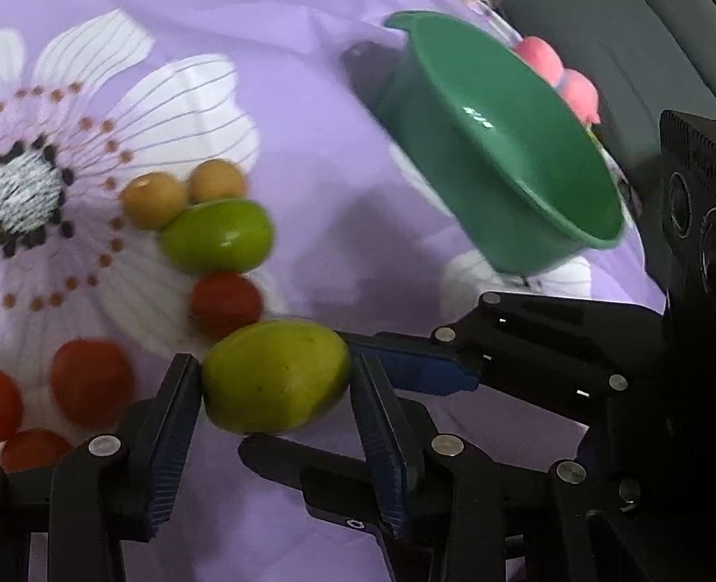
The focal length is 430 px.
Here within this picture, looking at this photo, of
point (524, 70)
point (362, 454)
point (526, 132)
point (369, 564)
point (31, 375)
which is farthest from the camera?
point (526, 132)

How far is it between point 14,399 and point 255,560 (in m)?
0.102

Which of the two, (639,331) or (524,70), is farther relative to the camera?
(524,70)

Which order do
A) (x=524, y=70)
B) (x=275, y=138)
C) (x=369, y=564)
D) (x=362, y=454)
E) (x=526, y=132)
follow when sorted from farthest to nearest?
(x=526, y=132), (x=524, y=70), (x=275, y=138), (x=362, y=454), (x=369, y=564)

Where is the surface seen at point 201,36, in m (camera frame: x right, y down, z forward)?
(-0.090, -0.156, 0.217)

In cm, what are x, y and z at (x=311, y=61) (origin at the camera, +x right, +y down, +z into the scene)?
(-2.5, -14.0, 23.6)

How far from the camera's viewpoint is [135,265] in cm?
16.1

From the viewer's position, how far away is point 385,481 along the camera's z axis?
84 millimetres

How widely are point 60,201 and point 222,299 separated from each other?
82 mm

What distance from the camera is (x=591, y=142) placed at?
0.314m

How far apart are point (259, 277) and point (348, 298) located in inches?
1.67

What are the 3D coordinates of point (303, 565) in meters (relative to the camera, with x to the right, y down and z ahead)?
(-0.016, 0.105, 0.139)

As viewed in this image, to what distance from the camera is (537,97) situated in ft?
1.085

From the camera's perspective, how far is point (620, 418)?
0.103 metres

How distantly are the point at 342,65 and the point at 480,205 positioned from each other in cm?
16.2

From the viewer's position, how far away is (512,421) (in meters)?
0.211

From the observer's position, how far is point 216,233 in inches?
6.24

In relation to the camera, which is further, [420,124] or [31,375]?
[420,124]

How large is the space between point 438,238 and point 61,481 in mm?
198

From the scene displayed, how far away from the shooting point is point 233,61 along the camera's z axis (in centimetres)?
20.2

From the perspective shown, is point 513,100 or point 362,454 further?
point 513,100

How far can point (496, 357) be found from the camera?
137 millimetres

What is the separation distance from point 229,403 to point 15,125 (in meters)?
0.145
